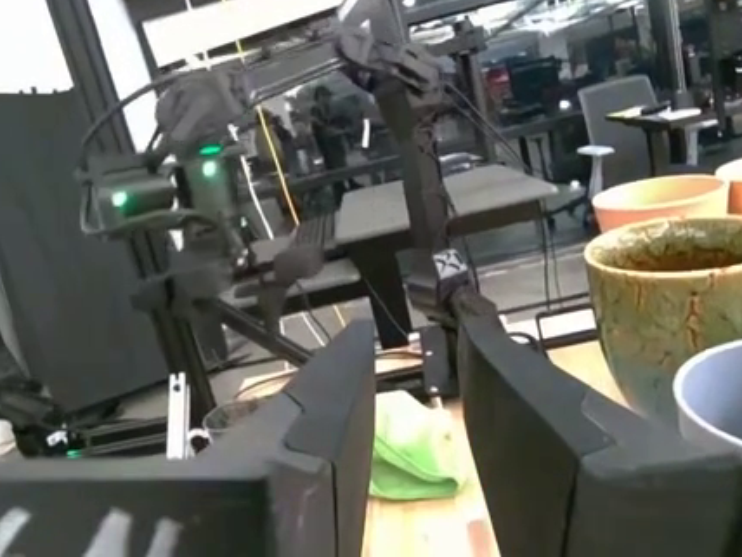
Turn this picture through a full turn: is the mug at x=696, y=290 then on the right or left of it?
Right.
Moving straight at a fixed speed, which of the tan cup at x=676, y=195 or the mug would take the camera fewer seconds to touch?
The mug.
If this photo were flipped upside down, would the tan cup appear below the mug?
Yes.
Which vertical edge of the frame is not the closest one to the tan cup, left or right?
Left.
